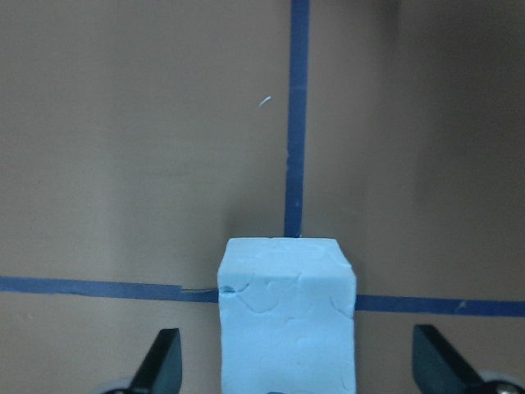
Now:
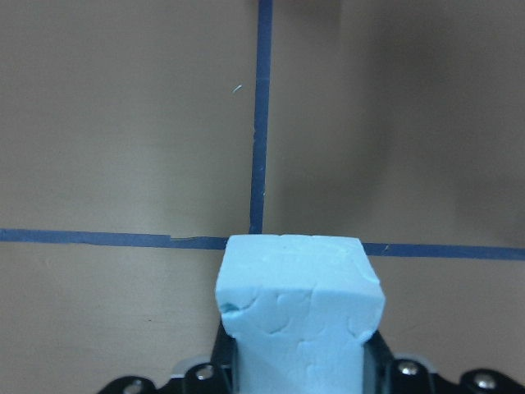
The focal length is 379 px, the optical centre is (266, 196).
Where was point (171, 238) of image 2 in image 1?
[183, 289]
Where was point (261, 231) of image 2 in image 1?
hidden
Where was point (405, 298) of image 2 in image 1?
out of view
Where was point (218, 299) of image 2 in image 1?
moved
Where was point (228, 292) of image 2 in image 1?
moved
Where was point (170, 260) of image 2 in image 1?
[182, 317]
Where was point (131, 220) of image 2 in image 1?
[132, 266]
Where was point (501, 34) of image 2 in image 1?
out of view
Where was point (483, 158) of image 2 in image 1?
out of view
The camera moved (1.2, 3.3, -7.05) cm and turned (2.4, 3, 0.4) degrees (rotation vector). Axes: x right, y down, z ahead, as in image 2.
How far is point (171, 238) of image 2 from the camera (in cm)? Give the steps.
Match in image 1: (183, 289)
Lens distortion: small
Without the rotation = (183, 289) rotated by (-2.4, -3, -0.4) degrees = (162, 308)
Shift in y = 308 − 238 = 70 px
Pixels from centre = 308 − 196 = 112 px
Depth = (focal length × move down − pixels from centre × move ahead) / shift = (379 × 3.3 − 112 × (-7.05)) / 70 = (1250.7 − (-789.6)) / 70 = 2040.3 / 70 = 29.1 cm
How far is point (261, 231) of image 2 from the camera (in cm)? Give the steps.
Match in image 1: hidden, so can't triangulate
Depth by eye ≈ 29.1 cm
